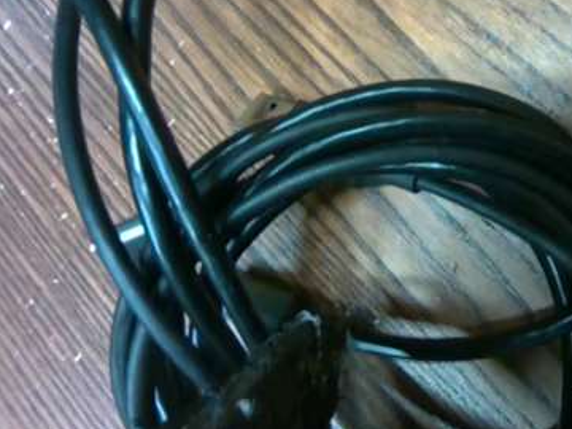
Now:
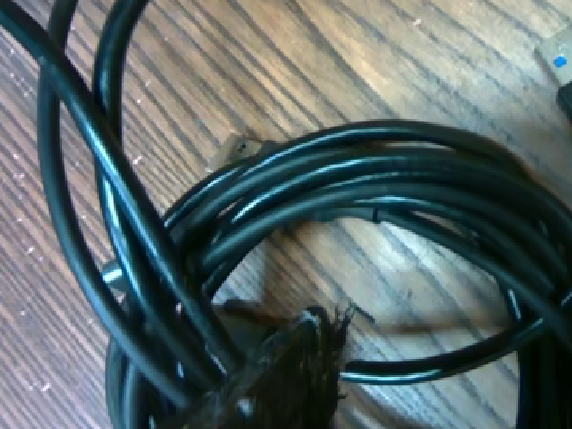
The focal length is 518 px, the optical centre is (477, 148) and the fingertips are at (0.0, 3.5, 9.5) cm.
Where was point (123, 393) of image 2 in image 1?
[128, 360]
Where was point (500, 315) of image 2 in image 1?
[554, 292]
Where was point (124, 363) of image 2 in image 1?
[133, 325]
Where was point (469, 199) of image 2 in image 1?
[519, 169]
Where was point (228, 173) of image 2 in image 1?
[258, 129]
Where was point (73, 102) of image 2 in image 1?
[100, 27]
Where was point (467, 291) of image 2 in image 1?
[518, 267]
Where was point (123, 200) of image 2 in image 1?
[146, 142]
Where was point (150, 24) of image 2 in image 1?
out of view
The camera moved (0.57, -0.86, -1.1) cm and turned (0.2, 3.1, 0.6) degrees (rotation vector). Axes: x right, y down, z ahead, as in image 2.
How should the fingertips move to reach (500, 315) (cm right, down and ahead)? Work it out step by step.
Match in image 1: (554, 292)
Lens distortion: small
With the camera's turn undone = (554, 292) rotated by (-0.2, -3.1, -0.6) degrees = (527, 292)
Parallax in x = 527 - 500 = 27 px
Pixels from centre = 527 - 477 = 50 px
Depth = (focal length * move right - pixels from centre * move ahead) / parallax = (518 * 0.57 - 50 * (-1.1)) / 27 = (295.26 - (-55)) / 27 = 350.26 / 27 = 13.0 cm
Right of the camera = (x - centre x) * depth / focal length = (500 - 477) * 13.0 / 518 = 0.6 cm
Down from the camera = (y - centre y) * depth / focal length = (315 - 148) * 13.0 / 518 = 4.2 cm
Offset = (right, down, depth) - fingertips = (0.6, 4.2, 13.0) - (0.0, 3.5, 9.5) = (0.6, 0.7, 3.5) cm
Would the fingertips close on that exact spot? no
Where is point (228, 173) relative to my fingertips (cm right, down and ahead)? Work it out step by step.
Match in image 1: (258, 129)
Lens distortion: small
With the camera's turn undone = (258, 129) rotated by (-0.2, -3.1, -0.6) degrees = (224, 133)
Parallax in y = 133 - 173 = -40 px
Pixels from centre = 133 - 148 = -15 px
Depth = (focal length * move down - pixels from centre * move ahead) / parallax = (518 * (-0.86) - (-15) * (-1.1)) / (-40) = (-445.48 - 16.5) / (-40) = -461.98 / (-40) = 11.5 cm
Right of the camera = (x - centre x) * depth / focal length = (228 - 477) * 11.5 / 518 = -5.5 cm
Down from the camera = (y - centre y) * depth / focal length = (173 - 148) * 11.5 / 518 = 0.6 cm
Offset = (right, down, depth) - fingertips = (-5.5, 0.6, 11.5) - (0.0, 3.5, 9.5) = (-5.5, -2.9, 2.0) cm
Would the fingertips close on that exact spot? no
